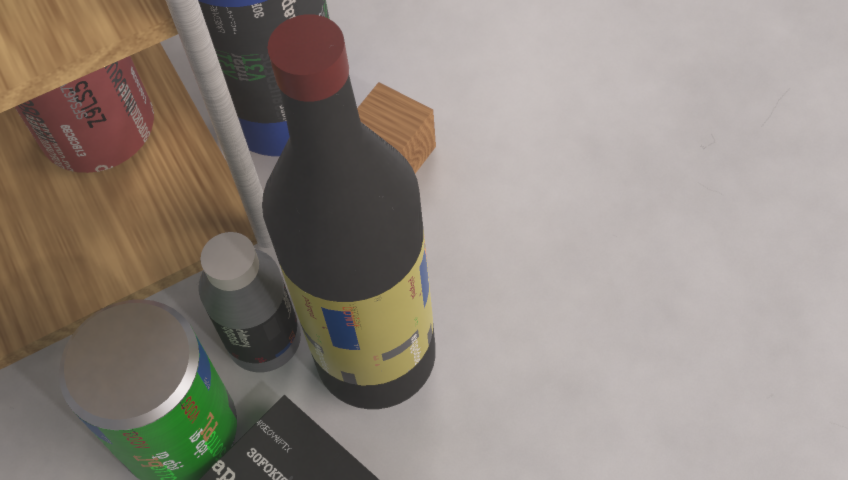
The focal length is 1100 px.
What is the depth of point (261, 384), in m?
0.68
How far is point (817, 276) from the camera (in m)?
0.70
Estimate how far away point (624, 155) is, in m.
0.75
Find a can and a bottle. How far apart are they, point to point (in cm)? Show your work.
Can: at (148, 391), depth ≈ 56.4 cm
Bottle: at (248, 303), depth ≈ 61.4 cm
Gap in the image plane ≈ 6.1 cm
Depth gap = 61.4 − 56.4 = 5.0 cm
Distance = √(gap in the image plane² + depth gap²) = √(6.1² + 5.0²) = 7.9 cm
